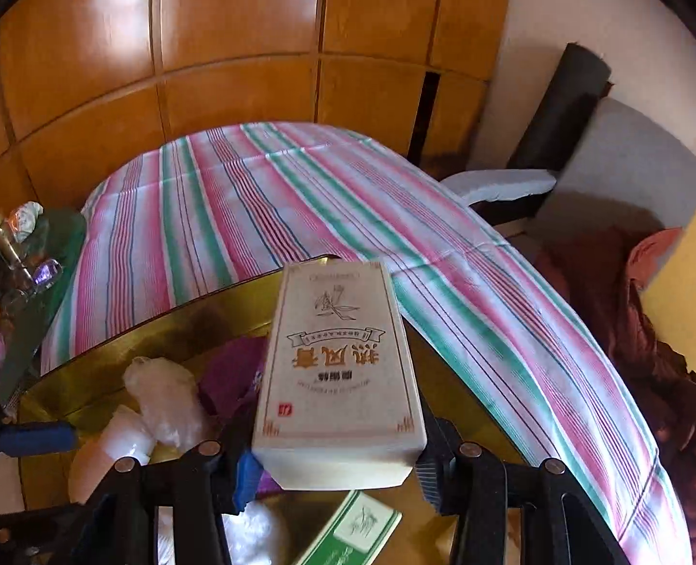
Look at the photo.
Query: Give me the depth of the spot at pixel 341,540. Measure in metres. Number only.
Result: 0.098
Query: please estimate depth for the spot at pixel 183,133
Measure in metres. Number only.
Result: 0.557
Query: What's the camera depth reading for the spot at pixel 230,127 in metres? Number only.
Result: 0.548
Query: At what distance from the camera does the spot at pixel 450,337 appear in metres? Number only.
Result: 0.231
